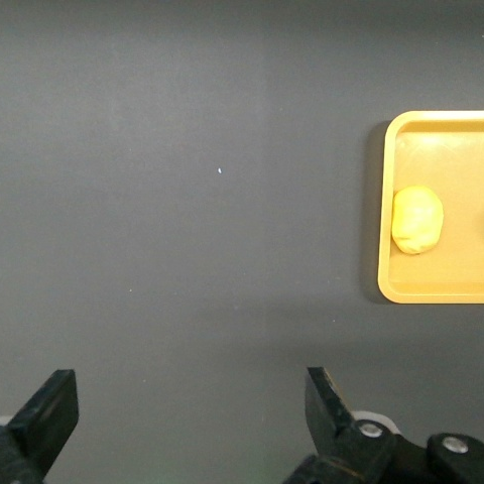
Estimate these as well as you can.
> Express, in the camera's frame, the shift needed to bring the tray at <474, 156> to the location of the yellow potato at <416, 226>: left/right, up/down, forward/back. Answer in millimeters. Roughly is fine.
93mm left, 99mm down, 23mm back
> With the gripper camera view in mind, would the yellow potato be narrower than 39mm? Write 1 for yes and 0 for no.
0
